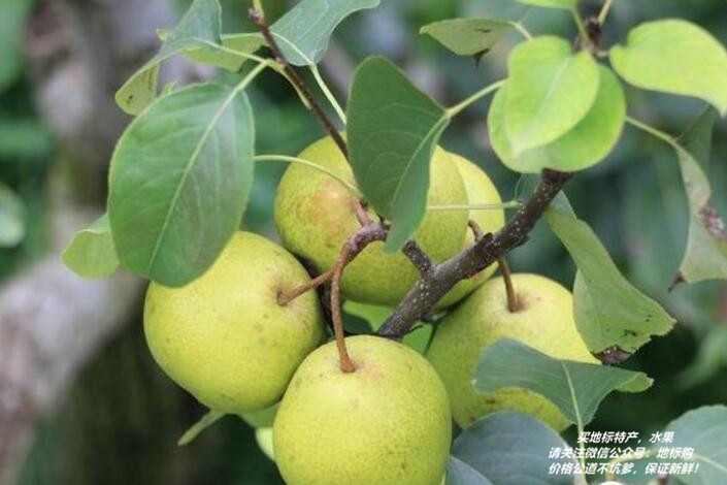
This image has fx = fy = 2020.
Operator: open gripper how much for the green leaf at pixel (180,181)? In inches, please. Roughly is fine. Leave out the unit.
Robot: 2
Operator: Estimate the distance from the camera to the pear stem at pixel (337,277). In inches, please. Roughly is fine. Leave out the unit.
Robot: 34
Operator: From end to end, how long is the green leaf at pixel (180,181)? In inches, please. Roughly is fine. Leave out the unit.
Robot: 3
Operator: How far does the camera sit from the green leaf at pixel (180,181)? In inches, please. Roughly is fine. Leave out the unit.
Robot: 32
